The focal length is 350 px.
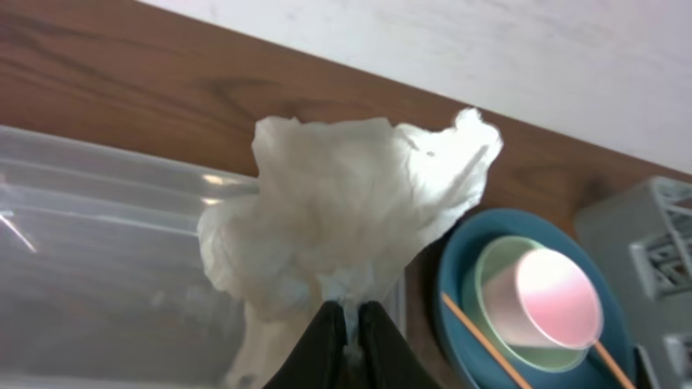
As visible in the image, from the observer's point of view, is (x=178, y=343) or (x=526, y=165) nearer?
(x=178, y=343)

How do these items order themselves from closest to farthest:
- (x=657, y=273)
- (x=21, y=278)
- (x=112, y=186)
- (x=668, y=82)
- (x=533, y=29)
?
(x=21, y=278), (x=112, y=186), (x=657, y=273), (x=533, y=29), (x=668, y=82)

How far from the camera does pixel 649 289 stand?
0.359m

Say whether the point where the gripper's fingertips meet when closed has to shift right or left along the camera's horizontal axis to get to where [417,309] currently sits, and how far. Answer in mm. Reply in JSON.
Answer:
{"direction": "right", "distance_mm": 67}

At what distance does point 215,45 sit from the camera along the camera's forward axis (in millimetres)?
411

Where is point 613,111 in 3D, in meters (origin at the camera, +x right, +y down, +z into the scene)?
(0.381, -0.120, 0.499)

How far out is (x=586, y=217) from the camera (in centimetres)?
44.3

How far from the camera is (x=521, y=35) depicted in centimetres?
40.4

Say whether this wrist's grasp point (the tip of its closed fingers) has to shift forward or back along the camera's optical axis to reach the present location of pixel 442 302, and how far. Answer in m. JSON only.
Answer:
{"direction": "forward", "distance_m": 0.205}

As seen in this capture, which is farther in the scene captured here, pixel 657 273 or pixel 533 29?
pixel 533 29

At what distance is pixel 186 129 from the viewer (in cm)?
35.0

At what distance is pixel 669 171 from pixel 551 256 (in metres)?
0.497

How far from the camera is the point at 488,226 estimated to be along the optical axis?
1.190 ft

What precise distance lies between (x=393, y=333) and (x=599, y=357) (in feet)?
1.181

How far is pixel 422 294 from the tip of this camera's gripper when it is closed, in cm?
26.4

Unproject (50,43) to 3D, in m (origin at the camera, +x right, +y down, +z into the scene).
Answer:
(-0.300, -0.152, 0.349)

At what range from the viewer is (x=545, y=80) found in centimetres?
45.9

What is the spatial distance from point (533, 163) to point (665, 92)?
0.196m

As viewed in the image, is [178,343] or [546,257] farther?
[546,257]

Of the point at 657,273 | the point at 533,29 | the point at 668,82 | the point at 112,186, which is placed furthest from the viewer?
the point at 668,82

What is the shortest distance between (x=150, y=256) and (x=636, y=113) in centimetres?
63.9

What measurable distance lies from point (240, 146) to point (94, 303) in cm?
18.2

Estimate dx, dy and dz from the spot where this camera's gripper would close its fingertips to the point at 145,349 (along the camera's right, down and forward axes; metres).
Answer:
(-0.146, 0.078, 0.156)

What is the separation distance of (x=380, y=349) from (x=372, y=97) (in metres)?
0.414

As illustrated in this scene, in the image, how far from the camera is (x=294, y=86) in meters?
0.418

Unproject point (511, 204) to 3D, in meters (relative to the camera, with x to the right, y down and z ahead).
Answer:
(0.203, 0.012, 0.434)

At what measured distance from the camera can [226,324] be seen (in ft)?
0.902
